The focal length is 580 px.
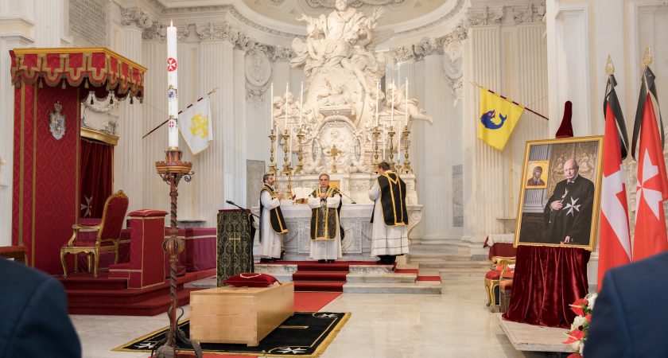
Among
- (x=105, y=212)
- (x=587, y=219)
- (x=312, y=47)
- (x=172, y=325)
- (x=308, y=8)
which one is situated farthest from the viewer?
(x=308, y=8)

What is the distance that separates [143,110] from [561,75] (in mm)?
11274

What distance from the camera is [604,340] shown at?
3.90ft

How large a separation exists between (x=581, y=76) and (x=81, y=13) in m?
10.4

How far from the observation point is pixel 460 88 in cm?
1568

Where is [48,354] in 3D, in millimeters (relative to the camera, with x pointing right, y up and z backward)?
(-590, -363, -1205)

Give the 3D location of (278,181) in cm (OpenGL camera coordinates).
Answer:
(-124, -6, -1305)

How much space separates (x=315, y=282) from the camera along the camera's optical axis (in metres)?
9.99

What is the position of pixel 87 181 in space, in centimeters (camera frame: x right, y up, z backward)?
(-528, -6, -1249)

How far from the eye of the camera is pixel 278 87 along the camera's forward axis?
59.5 ft

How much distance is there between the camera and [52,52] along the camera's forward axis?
7910 mm

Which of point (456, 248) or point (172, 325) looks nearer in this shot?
point (172, 325)

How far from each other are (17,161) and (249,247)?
3.43 m

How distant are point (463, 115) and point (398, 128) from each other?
2437 millimetres

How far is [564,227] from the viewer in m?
5.52

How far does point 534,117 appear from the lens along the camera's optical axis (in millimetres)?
13977

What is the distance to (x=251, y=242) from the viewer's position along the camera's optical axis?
9.03 meters

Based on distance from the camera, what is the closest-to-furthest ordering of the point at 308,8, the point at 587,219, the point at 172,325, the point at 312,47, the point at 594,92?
the point at 172,325 → the point at 587,219 → the point at 594,92 → the point at 312,47 → the point at 308,8

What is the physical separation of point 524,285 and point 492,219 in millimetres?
8417

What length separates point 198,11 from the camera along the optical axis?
1581 cm

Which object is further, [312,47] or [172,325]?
[312,47]

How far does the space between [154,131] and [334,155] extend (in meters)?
5.30
